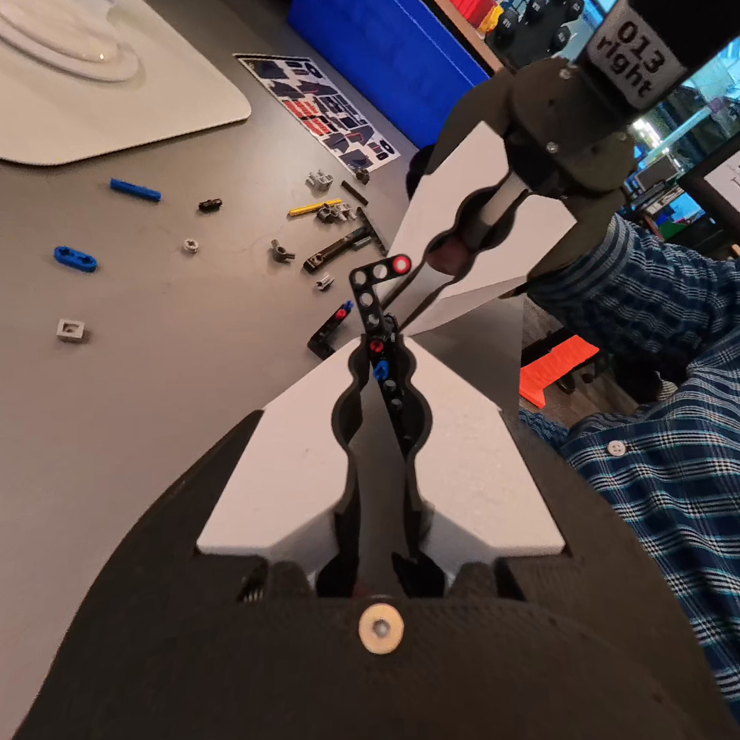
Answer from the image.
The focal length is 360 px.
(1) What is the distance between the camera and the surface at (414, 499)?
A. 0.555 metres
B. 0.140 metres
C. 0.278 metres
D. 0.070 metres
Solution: D.
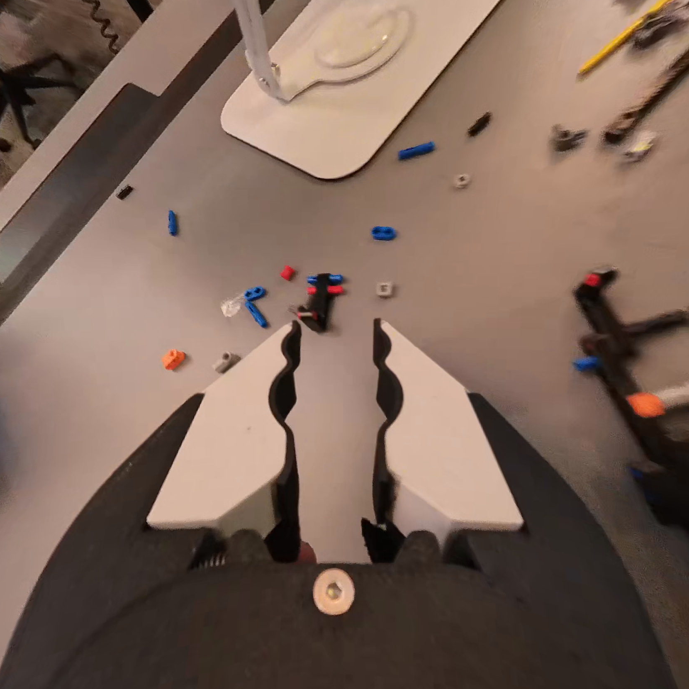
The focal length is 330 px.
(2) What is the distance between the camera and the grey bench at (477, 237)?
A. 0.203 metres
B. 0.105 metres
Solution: A.
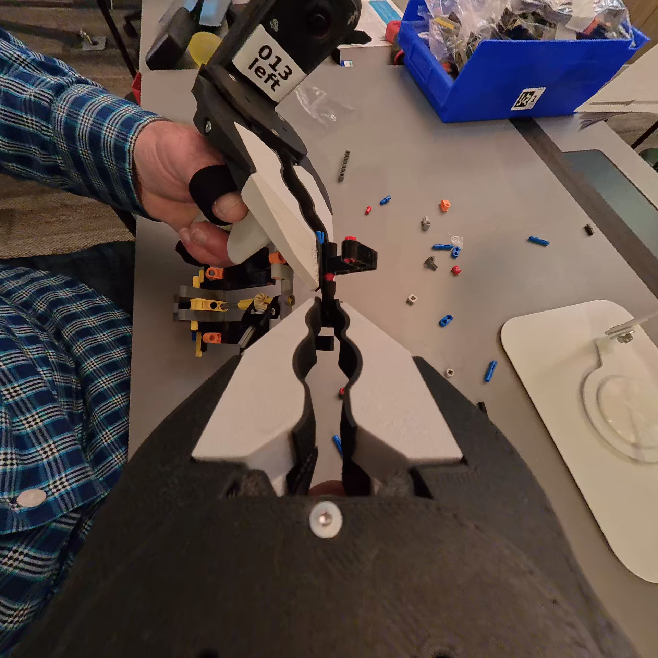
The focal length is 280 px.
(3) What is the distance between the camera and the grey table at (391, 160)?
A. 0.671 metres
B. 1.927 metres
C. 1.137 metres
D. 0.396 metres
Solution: D.
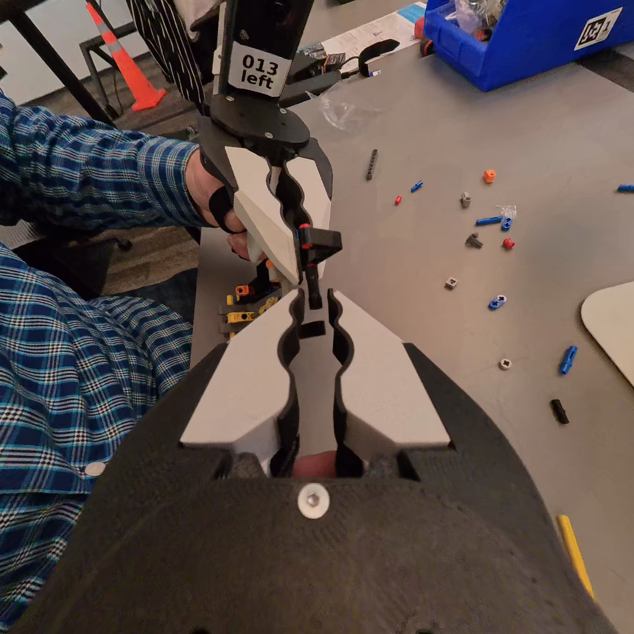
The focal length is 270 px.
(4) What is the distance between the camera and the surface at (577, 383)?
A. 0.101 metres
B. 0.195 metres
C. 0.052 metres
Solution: B.
